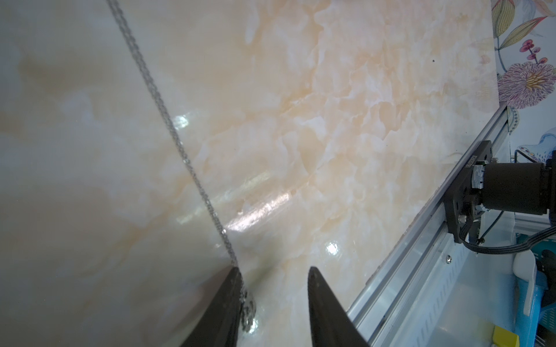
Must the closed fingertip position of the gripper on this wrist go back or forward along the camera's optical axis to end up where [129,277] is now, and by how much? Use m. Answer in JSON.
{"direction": "back", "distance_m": 0.020}

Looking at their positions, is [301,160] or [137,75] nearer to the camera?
[137,75]

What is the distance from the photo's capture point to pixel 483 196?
0.272m

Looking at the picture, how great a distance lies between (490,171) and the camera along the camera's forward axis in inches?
10.73

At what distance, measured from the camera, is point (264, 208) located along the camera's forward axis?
0.107 meters

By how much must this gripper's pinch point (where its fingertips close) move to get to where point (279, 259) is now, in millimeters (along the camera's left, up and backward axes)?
(-2, 2, -17)

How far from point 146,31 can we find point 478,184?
39.5cm

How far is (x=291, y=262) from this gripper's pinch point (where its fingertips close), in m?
0.024

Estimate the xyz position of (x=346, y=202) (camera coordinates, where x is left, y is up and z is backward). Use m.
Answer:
(-0.053, -0.023, -0.144)

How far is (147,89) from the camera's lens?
0.255 ft

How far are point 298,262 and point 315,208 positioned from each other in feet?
0.107

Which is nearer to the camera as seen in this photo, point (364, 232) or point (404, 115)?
point (364, 232)

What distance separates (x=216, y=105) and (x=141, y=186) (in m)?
0.045

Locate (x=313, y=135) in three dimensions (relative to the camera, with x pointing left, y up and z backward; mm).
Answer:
(-25, 20, -126)

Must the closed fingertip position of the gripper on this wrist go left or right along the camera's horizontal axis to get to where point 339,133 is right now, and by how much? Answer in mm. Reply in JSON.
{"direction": "right", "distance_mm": 46}

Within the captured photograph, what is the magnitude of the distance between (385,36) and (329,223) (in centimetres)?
16.0

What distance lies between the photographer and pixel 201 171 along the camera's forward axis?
0.292 ft

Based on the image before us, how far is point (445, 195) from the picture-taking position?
24.6 cm

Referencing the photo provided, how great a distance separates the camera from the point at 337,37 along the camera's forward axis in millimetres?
138

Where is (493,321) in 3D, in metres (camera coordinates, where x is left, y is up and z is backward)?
(-0.429, -0.283, -0.383)

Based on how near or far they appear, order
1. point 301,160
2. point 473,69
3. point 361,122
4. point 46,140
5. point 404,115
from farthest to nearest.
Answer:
point 473,69 > point 404,115 > point 361,122 > point 301,160 > point 46,140

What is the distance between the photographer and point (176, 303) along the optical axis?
0.084 m

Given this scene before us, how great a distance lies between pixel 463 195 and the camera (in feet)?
0.857

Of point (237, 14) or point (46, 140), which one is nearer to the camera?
point (46, 140)

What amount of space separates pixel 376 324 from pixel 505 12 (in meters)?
0.632

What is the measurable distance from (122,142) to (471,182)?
15.61 inches

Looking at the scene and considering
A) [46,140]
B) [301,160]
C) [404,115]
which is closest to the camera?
[46,140]
